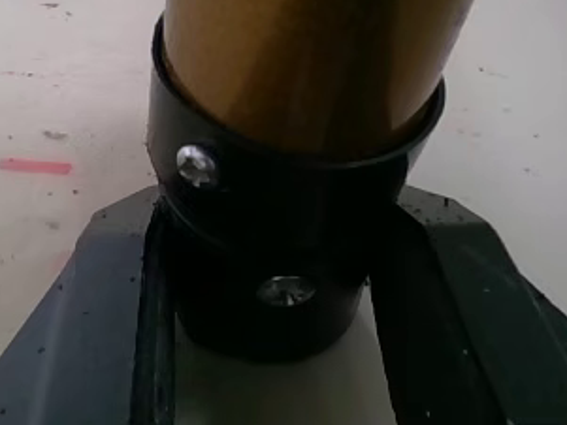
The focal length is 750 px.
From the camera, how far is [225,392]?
0.319ft

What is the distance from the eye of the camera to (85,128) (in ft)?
0.380

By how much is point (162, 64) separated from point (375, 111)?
0.075ft

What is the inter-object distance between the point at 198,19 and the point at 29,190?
0.171ft

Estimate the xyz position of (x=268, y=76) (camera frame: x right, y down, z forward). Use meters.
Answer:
(-0.001, -0.012, 0.065)

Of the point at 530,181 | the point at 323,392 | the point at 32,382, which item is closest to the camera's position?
the point at 32,382

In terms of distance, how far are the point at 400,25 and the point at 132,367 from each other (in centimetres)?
3.6

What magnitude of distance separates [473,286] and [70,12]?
9.2cm

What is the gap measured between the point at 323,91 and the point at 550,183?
7.8 centimetres

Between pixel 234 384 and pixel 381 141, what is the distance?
0.136ft

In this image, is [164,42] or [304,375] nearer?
[164,42]

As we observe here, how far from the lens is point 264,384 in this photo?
9.9 cm

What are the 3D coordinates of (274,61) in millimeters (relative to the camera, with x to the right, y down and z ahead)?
(-1, -13, 64)

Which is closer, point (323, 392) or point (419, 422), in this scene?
point (419, 422)

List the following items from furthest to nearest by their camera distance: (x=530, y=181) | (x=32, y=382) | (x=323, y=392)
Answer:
(x=530, y=181) > (x=323, y=392) > (x=32, y=382)

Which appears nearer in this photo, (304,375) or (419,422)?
(419,422)

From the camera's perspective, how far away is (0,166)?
108 mm

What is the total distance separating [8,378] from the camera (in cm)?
6.3

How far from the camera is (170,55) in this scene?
7.3 centimetres

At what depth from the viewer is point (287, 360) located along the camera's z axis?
0.323ft

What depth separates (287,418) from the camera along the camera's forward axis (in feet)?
0.317

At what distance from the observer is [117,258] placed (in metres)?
0.075

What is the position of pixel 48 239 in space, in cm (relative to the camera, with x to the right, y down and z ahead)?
(-3.3, 0.4, 10.3)
